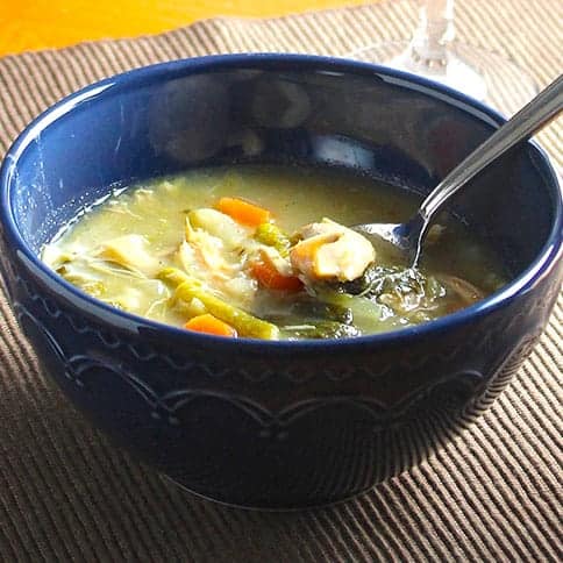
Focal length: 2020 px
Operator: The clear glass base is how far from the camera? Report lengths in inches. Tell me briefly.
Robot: Estimated at 30.8 inches.
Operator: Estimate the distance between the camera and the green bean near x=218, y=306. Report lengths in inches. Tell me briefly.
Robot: Somewhere near 20.6 inches.
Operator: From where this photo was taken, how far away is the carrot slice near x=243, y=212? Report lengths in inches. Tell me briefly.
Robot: Estimated at 22.9 inches.
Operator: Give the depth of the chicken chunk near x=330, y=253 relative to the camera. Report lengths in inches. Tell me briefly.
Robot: I'd estimate 21.0 inches.
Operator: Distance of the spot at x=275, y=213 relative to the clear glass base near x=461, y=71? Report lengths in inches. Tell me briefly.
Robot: Somewhere around 8.6 inches.
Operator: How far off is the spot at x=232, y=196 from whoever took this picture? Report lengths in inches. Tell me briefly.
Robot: I'd say 23.4 inches.
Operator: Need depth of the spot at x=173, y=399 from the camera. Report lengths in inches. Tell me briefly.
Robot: About 18.6 inches.
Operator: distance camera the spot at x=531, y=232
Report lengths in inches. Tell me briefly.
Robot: The spot at x=531, y=232 sits about 21.4 inches away.
